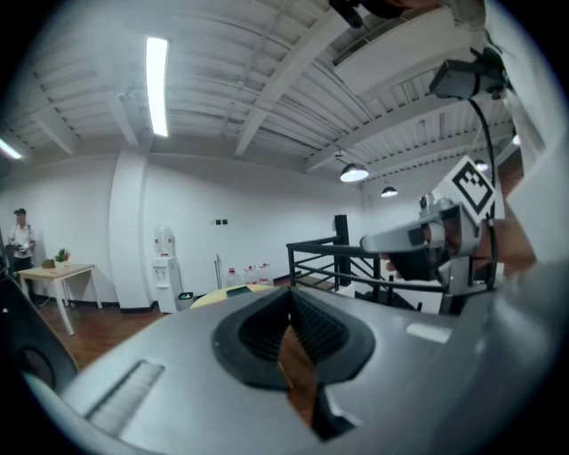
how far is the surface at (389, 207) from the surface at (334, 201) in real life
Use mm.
I'd say 2856 millimetres.

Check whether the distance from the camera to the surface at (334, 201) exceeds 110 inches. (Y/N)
Y.

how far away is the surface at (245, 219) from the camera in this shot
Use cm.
I'd say 249.6 centimetres.

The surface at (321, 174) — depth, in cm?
Approximately 394.6 centimetres.

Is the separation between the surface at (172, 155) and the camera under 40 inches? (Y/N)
N.

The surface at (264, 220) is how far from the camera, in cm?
I'd say 271.2 centimetres.

